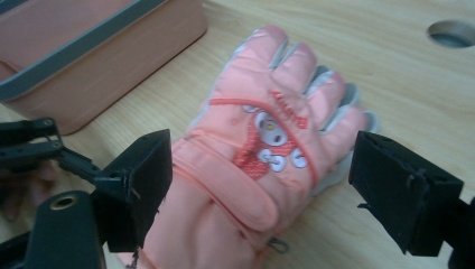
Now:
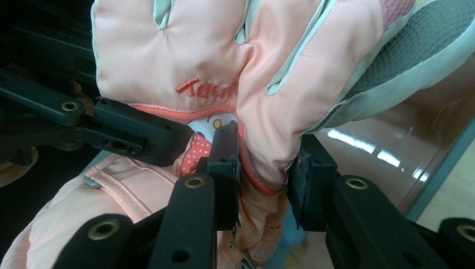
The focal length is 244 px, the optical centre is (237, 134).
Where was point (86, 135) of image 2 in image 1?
moved
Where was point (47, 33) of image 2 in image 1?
moved
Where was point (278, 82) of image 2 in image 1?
moved
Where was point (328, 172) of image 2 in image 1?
on the gripper
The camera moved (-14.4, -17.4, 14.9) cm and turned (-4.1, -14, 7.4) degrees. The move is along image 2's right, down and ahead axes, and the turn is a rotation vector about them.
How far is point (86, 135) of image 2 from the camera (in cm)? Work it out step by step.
Same point in image 1: it moved, so can't triangulate
Depth ≈ 8.1 cm
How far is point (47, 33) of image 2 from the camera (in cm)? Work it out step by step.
Same point in image 1: it moved, so can't triangulate
Depth ≈ 11.9 cm
